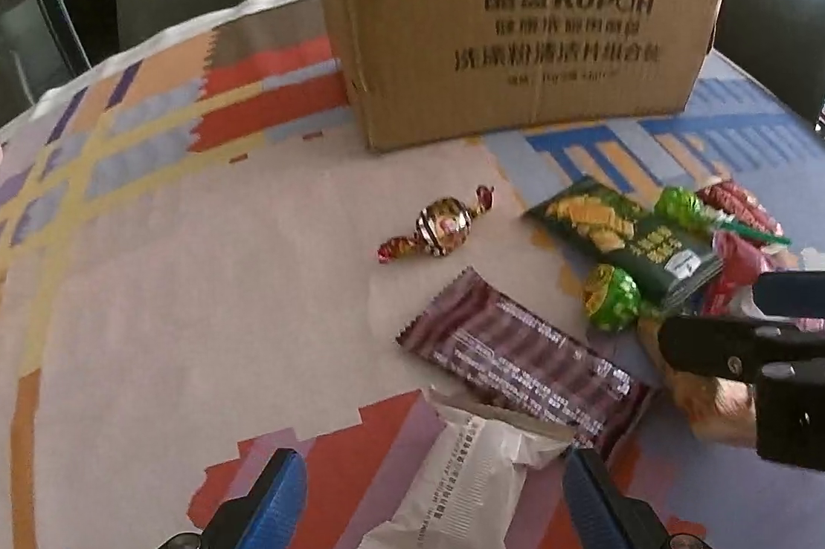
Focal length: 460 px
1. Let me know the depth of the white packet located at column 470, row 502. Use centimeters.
around 12.7 cm
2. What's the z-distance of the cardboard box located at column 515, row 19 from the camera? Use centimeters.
around 18.5 cm
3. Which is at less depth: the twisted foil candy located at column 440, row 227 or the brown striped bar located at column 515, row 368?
the brown striped bar
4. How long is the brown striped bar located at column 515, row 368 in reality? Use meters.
around 0.090 m
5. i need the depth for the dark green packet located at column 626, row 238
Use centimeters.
around 18.5 cm
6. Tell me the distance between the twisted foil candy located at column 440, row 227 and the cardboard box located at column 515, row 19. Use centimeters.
around 11.7 cm
